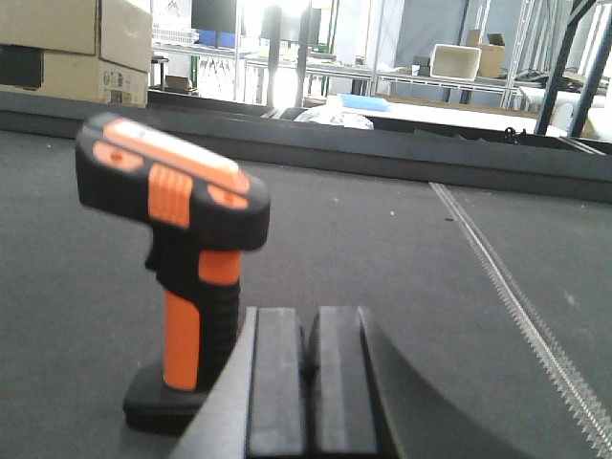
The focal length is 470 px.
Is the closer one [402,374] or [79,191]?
[402,374]

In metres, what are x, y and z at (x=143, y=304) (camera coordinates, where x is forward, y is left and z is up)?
(0.433, 0.147, -0.081)

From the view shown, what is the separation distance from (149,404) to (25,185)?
1.709 ft

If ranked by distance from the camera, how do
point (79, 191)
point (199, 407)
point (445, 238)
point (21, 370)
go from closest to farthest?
point (79, 191), point (199, 407), point (21, 370), point (445, 238)

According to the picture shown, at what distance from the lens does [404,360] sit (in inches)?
3.90

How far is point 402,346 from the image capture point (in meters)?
0.415

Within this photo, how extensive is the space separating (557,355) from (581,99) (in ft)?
5.936

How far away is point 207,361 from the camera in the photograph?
0.296m

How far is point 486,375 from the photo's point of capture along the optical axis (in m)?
0.390

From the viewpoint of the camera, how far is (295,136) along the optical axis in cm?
91.4

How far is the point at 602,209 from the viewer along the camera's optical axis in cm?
86.8

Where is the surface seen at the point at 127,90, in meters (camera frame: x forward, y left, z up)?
(1.073, 0.399, 0.282)

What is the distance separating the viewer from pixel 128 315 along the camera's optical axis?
41.5 centimetres

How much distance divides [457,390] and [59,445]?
0.908 ft

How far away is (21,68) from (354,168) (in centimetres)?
68.1

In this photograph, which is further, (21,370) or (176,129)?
(176,129)

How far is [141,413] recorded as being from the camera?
0.295 m

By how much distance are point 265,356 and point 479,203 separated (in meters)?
0.801

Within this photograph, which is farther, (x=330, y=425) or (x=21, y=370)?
(x=21, y=370)

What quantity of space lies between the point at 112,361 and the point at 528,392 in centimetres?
32.1

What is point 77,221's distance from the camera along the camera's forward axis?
0.588 m

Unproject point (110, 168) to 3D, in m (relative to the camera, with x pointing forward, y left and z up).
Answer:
(0.233, 0.095, 0.023)

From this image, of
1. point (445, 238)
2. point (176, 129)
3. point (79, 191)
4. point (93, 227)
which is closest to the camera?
point (79, 191)
